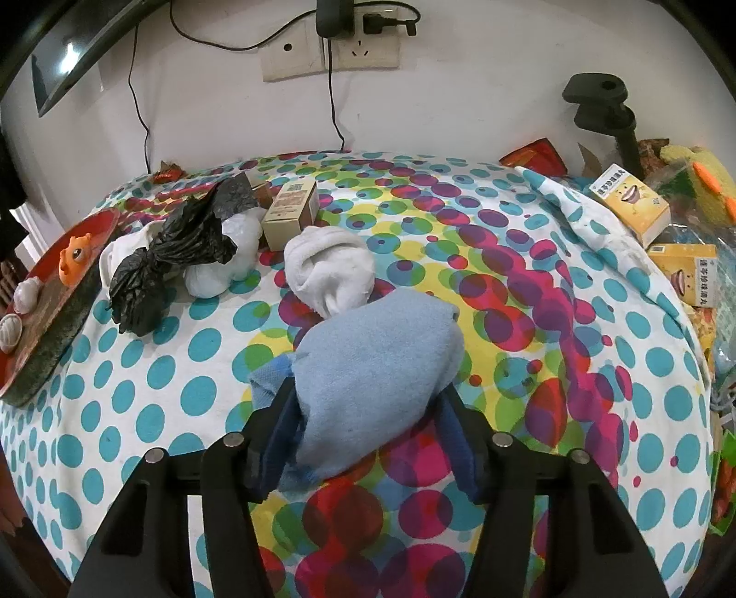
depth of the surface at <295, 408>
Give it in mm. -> The depth is 99 mm.
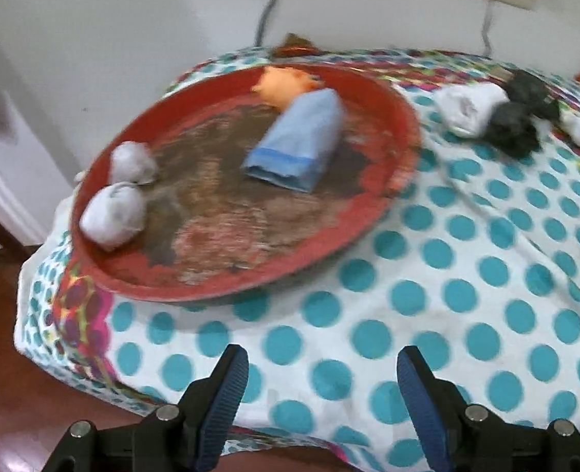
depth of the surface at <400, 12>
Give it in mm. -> The depth is 387 mm.
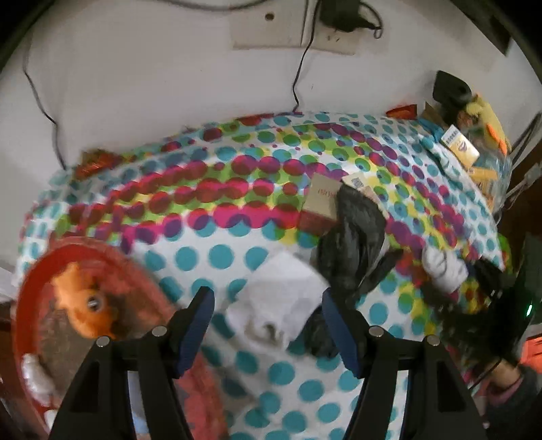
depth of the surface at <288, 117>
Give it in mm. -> The depth is 279 mm.
